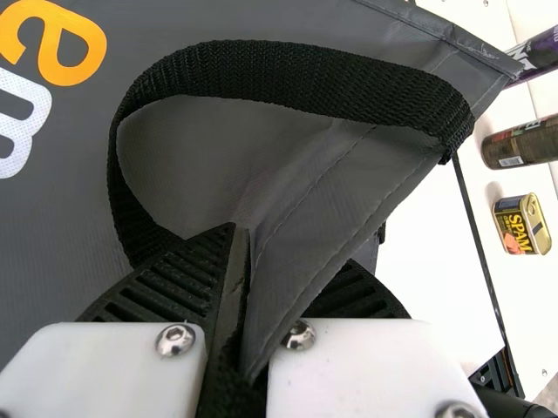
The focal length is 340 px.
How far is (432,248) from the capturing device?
0.473m

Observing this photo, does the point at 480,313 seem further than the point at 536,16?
No

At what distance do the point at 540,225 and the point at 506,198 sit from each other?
0.061 meters

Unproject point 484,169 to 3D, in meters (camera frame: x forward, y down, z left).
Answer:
(0.561, -0.057, -0.342)

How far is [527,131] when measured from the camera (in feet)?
1.619

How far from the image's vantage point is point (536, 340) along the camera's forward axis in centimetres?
58.7

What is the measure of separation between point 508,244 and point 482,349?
6.91 inches

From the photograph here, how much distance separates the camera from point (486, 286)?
52.9 cm

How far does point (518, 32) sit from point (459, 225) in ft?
1.545

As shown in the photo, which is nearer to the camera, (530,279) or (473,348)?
(473,348)

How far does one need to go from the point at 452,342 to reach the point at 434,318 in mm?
52

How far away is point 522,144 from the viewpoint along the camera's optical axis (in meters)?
0.501

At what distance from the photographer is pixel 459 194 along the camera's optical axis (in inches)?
20.41

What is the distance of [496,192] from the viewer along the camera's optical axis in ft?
1.880

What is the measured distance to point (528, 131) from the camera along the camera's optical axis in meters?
0.494

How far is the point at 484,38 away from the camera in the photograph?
0.619 meters

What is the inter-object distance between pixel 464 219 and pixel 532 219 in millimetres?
112

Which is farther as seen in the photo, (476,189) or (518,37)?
(518,37)

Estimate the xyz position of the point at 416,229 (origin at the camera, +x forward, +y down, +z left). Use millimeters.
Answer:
(460, 35, -186)

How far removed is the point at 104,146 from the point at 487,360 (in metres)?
0.590

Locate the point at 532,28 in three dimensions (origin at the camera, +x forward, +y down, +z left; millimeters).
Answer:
(673, -350, -506)
